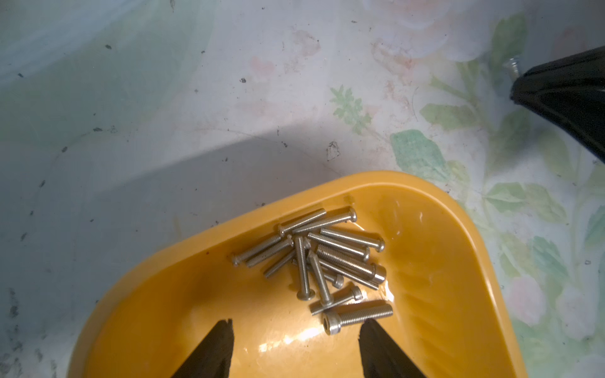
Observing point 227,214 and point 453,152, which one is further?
point 453,152

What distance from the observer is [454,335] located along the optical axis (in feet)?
0.383

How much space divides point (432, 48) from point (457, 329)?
0.576 feet

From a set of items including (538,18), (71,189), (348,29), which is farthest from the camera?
(538,18)

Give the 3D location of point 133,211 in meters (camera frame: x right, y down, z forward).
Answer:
(-0.099, 0.005, 0.129)

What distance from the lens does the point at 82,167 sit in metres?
0.125

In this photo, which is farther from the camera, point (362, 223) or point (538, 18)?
point (538, 18)

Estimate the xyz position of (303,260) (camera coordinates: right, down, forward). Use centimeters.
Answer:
(0.5, 3.5, 13.6)

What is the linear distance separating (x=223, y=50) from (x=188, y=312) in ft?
0.505

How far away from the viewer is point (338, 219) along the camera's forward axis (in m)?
0.139

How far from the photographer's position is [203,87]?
0.134 m

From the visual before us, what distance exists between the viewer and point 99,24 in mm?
126

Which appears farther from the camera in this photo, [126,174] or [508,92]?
[508,92]

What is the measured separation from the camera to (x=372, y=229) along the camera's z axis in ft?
0.471

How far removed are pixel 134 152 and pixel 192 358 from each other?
11.6 centimetres

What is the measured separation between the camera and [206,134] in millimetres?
134

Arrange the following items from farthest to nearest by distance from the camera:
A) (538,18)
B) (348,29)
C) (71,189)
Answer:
(538,18), (348,29), (71,189)

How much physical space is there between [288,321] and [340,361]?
4.5 centimetres

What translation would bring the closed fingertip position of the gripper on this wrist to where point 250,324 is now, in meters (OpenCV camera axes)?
(-0.029, 0.022, 0.039)

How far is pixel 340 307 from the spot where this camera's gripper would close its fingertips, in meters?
0.058

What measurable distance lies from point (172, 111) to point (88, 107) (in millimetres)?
47

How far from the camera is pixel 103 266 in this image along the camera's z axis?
12.7cm

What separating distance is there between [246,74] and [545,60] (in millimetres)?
235

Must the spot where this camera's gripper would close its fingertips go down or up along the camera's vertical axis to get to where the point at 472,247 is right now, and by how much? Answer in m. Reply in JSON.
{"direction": "up", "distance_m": 0.032}

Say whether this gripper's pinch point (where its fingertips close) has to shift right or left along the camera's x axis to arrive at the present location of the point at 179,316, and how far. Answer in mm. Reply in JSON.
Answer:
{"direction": "left", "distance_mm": 67}

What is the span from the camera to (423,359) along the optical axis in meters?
0.145

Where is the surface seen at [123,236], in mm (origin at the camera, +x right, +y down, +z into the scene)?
(-104, 19, 128)
